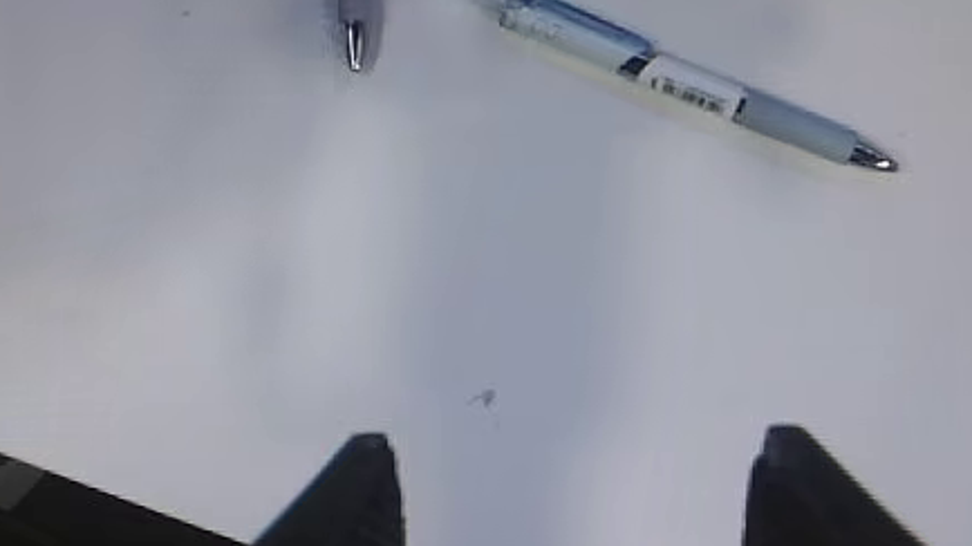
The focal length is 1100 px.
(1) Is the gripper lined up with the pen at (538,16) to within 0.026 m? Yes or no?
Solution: Yes
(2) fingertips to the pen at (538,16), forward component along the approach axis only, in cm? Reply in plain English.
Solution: Along the tool axis, the pen at (538,16) sits beyond the tool tip by 25.7 cm.
